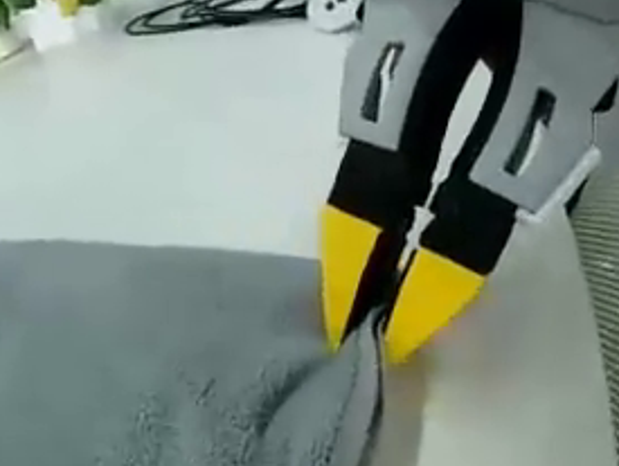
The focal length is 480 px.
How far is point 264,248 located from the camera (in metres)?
0.22

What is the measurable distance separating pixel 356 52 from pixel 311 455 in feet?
0.41

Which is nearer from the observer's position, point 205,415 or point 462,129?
point 205,415

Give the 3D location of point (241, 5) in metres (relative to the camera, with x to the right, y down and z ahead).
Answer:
(-0.093, -0.321, 0.608)

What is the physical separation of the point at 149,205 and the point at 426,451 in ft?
0.62

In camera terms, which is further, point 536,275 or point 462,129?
point 462,129

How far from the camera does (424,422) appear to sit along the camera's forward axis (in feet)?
0.48

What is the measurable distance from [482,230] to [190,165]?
0.20 metres

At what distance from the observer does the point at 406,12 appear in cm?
13.8

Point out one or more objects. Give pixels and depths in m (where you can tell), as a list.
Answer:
- black cable [210, 5]
- grey towel [48, 428]: 0.132 m
- white desk [138, 124]: 0.332 m

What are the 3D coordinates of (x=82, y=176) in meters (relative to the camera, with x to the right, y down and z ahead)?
(-0.146, -0.042, 0.285)

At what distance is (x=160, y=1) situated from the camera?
2.349 ft

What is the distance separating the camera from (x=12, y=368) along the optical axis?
15.1 centimetres

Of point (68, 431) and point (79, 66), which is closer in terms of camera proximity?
point (68, 431)

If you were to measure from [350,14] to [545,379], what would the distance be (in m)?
0.41

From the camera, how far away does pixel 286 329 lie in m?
0.16

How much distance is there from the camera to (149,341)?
15.7 cm

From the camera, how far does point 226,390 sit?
0.14m
